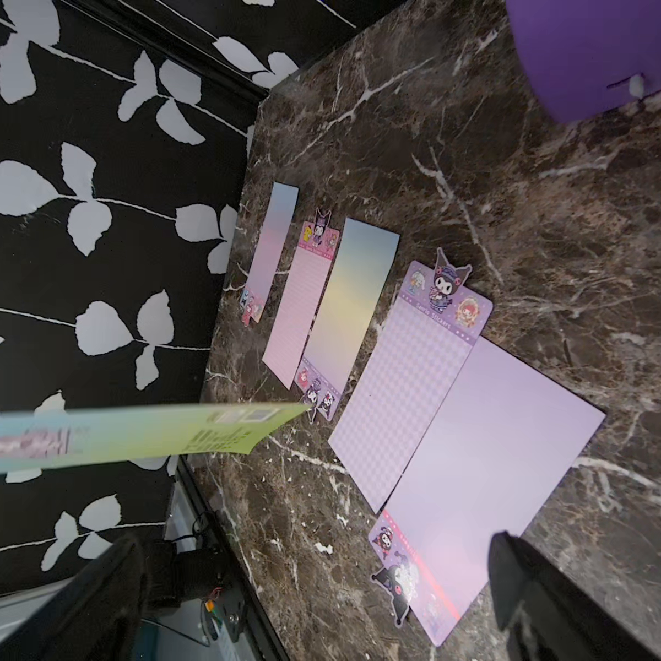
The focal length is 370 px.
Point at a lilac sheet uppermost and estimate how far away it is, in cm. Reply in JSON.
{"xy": [509, 430], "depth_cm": 26.2}
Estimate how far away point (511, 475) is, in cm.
25.7
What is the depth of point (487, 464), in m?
0.271
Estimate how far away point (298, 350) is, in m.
0.498
